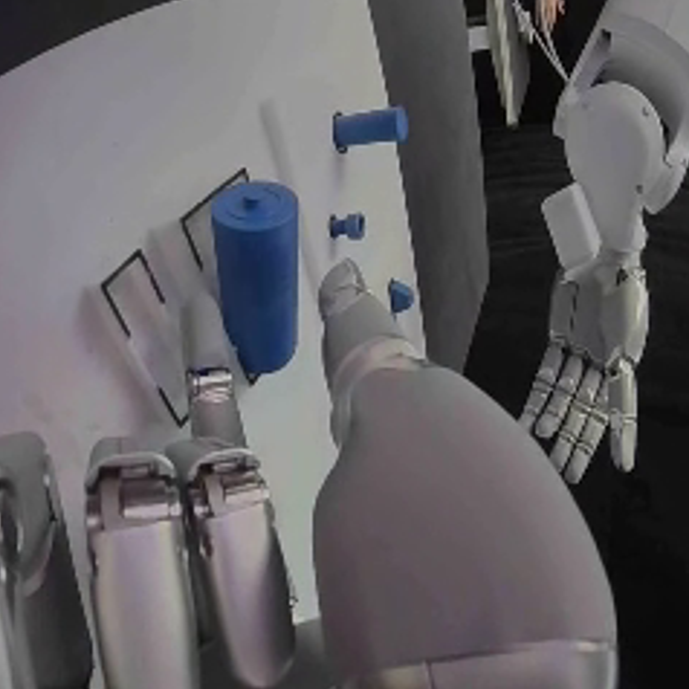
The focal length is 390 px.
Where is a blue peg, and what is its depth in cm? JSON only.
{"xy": [372, 131], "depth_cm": 20.7}
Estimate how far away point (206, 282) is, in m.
0.161
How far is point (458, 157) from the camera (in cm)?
49.2
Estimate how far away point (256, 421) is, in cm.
20.2
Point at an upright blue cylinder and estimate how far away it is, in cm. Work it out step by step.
Location: (259, 270)
Opposite edges: (218, 280), (296, 280)
Size in the image = 296 - 218 = 78 px
Real size ≈ 3.0 cm
Distance = focal length × real size / size in the image = 390 × 3.0 / 78 = 15.0 cm
